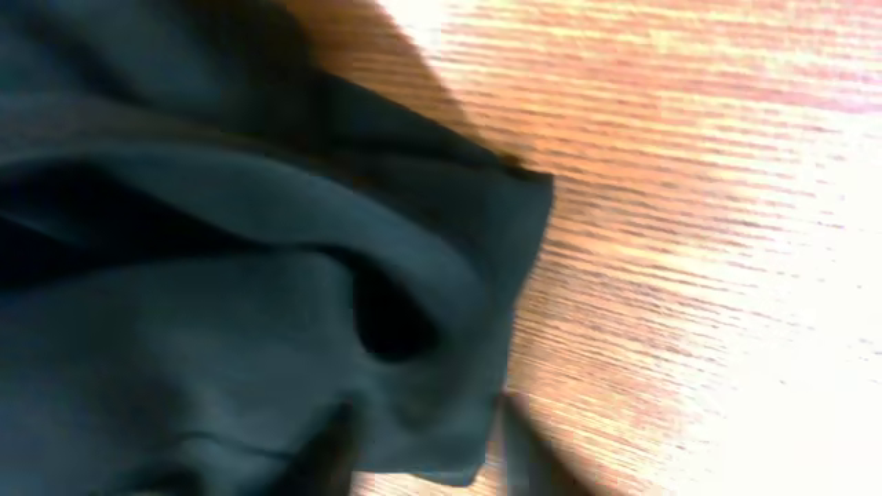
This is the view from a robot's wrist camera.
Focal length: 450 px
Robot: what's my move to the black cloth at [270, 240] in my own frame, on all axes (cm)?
Left 5.0 centimeters, then up 1.7 centimeters, then forward 5.2 centimeters.

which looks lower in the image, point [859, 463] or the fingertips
Point [859, 463].

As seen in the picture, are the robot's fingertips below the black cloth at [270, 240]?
Yes.

